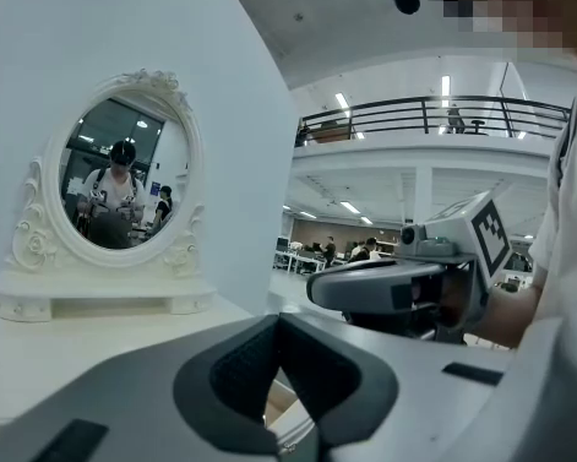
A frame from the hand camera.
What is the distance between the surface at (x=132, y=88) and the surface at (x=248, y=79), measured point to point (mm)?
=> Approximately 605 mm
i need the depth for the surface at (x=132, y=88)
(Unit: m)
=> Approximately 0.401 m
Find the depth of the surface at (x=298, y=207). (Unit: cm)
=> Approximately 497.5 cm
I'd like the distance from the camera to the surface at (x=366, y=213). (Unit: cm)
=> Approximately 510.0 cm
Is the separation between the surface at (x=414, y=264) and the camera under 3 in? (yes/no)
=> No
